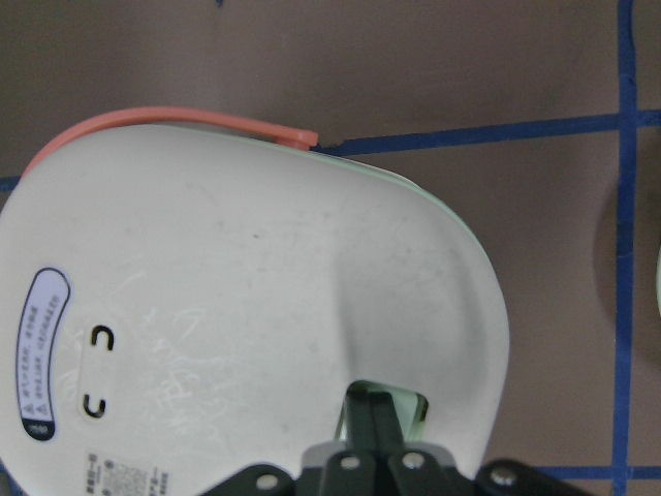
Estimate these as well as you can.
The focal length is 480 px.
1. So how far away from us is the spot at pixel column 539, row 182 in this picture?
approximately 30.6 cm
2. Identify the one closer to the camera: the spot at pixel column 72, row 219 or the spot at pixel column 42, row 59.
the spot at pixel column 72, row 219
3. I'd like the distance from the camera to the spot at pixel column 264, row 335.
approximately 14.8 cm
